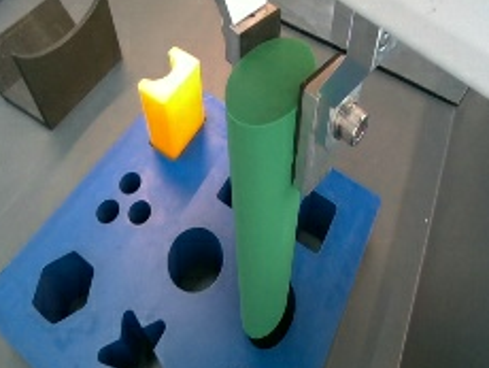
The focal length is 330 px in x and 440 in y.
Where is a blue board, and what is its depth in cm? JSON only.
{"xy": [124, 303], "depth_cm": 24.3}
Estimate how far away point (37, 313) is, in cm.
23.6
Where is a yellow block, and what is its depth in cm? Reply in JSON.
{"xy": [173, 105], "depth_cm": 27.3}
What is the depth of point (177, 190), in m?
0.289
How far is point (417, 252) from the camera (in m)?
0.329
